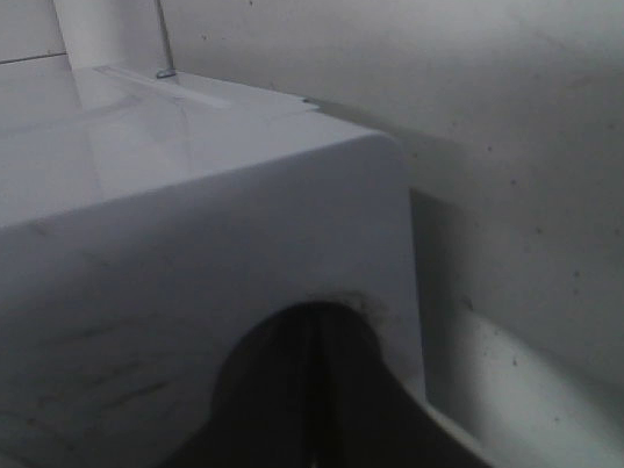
Say the depth of the surface at (323, 393). No need to be exact. Say it as you would aloud.
ninety-three millimetres
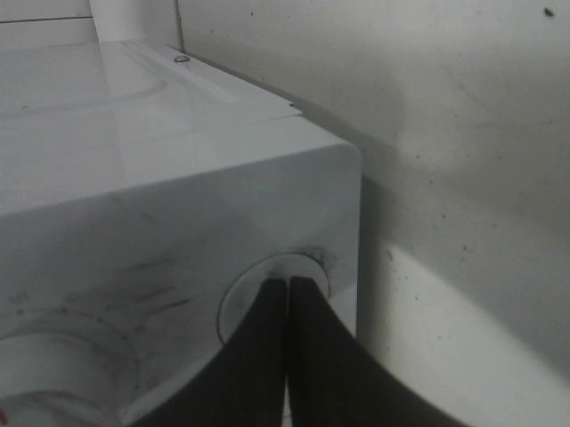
Say the depth of the surface at (420, 92). No need to be exact. Say it as you would aloud.
one hundred twenty-one millimetres
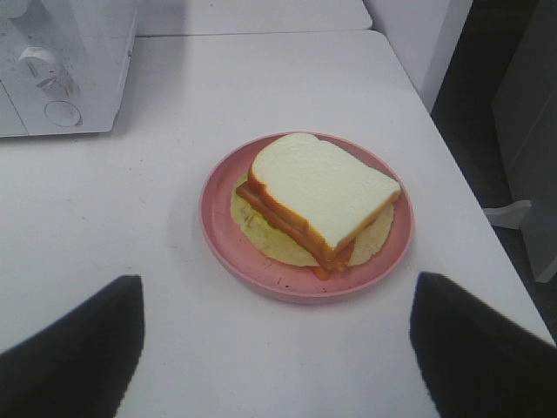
Say the depth of the surface at (332, 395). No need to be exact. Say it as you would aloud.
three hundred thirty-six millimetres
